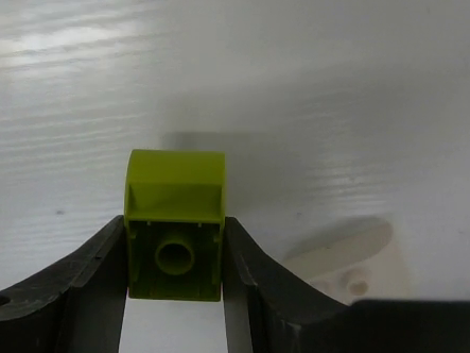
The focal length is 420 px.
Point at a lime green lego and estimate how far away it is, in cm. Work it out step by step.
Pixel: (174, 207)
Edges: (171, 298), (176, 151)
Span in pixels = √((176 - 171)² + (298 - 151)²) = 147 px
True span ≈ 4.9 cm
Distance from the camera = focal length · true span / span in pixels = 420 · 4.9 / 147 = 14.0 cm
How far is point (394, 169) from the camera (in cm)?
16.4
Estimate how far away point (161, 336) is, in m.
0.194
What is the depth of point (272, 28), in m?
0.148
